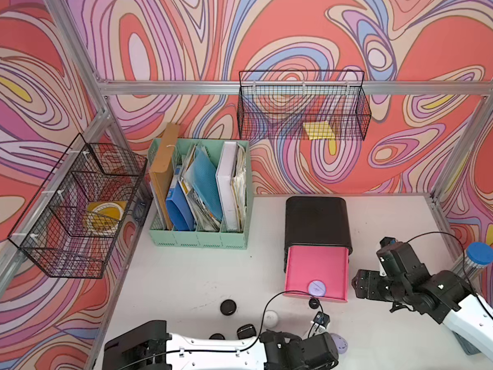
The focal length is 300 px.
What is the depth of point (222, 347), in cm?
49.7
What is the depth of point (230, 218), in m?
1.04
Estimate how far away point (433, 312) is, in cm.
51.9
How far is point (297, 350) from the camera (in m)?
0.59
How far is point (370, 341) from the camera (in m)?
0.86
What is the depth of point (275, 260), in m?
1.00
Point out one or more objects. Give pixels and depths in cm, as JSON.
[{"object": "blue folder", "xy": [180, 214], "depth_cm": 95.1}, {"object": "green file organizer box", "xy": [210, 207], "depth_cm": 99.9}, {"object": "white binder", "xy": [229, 216], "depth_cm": 104.7}]
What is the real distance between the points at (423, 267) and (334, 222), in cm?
37.7
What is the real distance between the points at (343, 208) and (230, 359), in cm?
61.6
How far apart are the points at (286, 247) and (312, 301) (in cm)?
16.6
